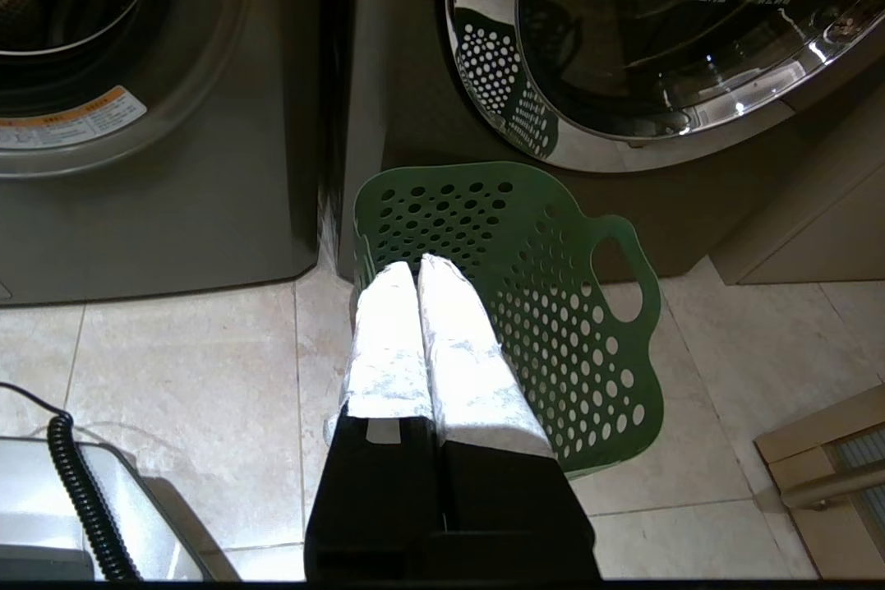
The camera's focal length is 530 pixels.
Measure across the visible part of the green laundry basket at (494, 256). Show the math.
Physical size ≈ 39.3 cm
Edge pixels: (396, 169), (662, 406)
Size in the image = √((662 − 396)² + (406 − 169)²) = 356 px
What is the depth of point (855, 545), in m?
0.707
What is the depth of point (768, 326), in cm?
100.1
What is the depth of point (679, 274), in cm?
101.6
